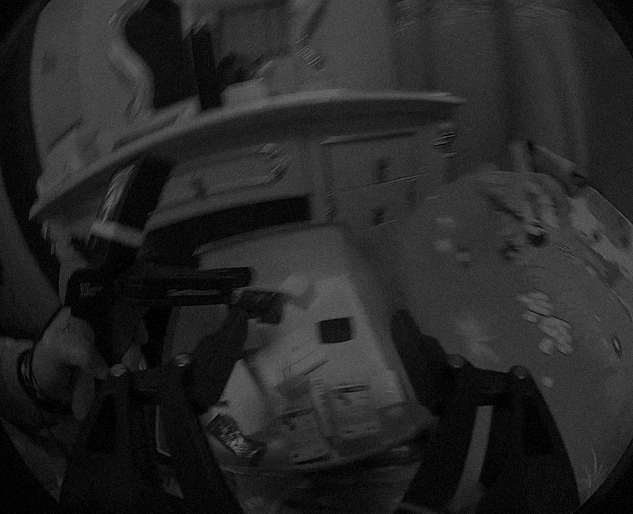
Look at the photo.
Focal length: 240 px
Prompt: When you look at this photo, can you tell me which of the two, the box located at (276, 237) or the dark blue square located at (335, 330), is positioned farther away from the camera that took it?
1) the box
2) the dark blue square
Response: 1)

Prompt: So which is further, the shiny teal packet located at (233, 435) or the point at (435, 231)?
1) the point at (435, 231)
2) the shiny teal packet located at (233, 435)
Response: 1)

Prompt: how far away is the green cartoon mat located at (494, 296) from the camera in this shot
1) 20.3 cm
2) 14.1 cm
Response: 1)

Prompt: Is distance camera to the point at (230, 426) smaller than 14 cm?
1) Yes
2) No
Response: 2)

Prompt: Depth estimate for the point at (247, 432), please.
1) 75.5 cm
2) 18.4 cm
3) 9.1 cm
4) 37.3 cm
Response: 2)

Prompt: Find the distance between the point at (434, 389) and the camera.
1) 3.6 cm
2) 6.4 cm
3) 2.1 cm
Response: 2)

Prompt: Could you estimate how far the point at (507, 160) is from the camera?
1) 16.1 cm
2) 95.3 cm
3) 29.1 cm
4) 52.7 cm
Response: 3)

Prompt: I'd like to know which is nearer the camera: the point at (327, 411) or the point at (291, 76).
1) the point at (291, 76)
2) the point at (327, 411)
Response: 2)

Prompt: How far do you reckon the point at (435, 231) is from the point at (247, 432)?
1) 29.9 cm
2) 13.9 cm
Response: 1)

